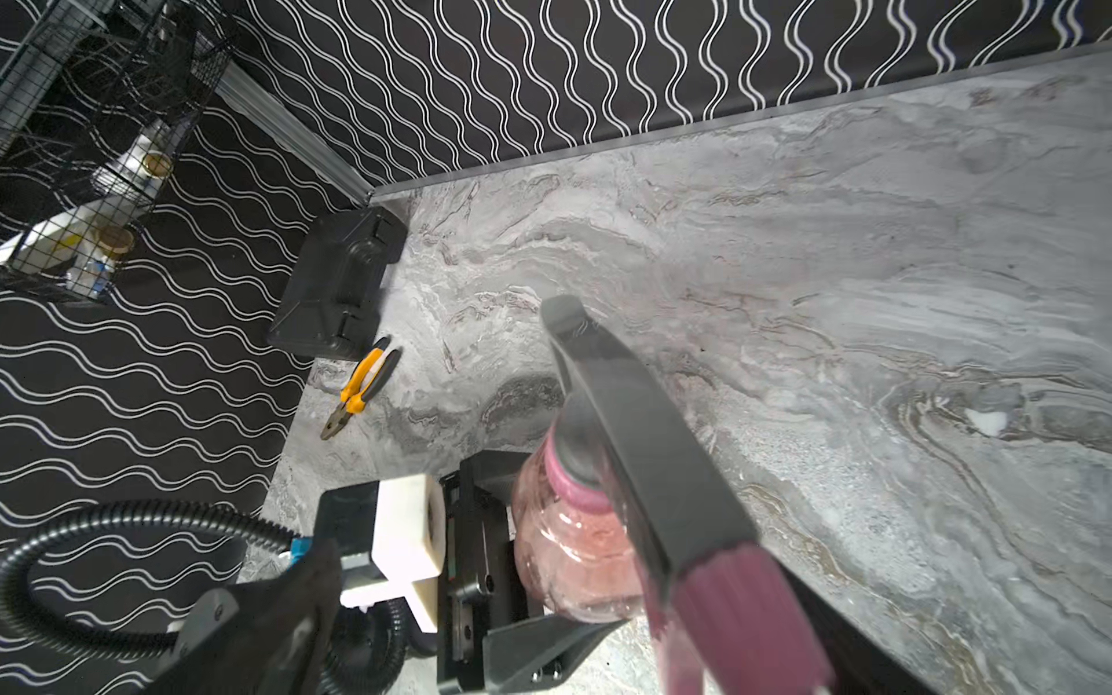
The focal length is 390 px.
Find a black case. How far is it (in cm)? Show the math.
Pixel: (326, 319)
Edge pixels: (312, 356), (368, 209)
Apparent size = √((368 − 312)² + (356 − 209)²) = 157 px
Real size ≈ 23.6 cm
Distance = focal length × real size / apparent size = 390 × 23.6 / 157 = 58.6 cm
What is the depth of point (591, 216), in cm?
51.7
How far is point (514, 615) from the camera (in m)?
0.209
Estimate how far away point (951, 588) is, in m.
0.270
